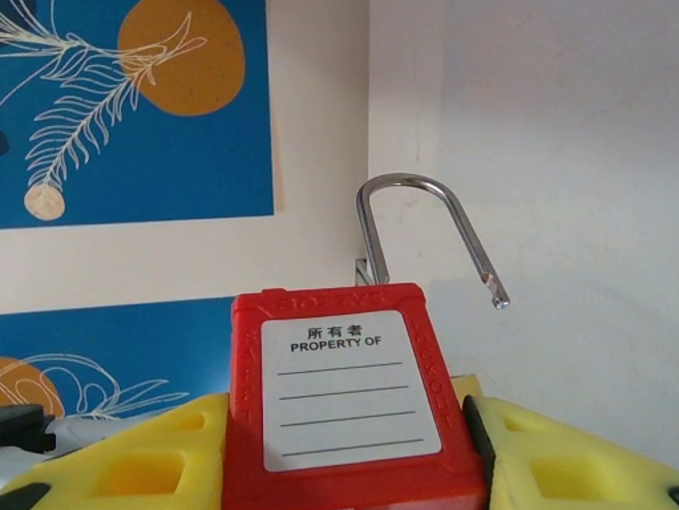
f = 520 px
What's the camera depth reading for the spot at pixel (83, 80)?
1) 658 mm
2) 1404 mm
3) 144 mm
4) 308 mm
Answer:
1) 658 mm
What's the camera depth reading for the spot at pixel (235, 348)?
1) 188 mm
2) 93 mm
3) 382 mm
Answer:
2) 93 mm
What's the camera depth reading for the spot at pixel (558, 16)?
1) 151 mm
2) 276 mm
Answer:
2) 276 mm
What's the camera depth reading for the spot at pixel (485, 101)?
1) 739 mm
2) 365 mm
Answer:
2) 365 mm
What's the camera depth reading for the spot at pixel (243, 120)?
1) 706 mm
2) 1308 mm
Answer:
1) 706 mm
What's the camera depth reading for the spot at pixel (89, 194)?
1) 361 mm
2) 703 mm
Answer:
2) 703 mm
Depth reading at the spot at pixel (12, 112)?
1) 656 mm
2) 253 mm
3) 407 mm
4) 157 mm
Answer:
1) 656 mm
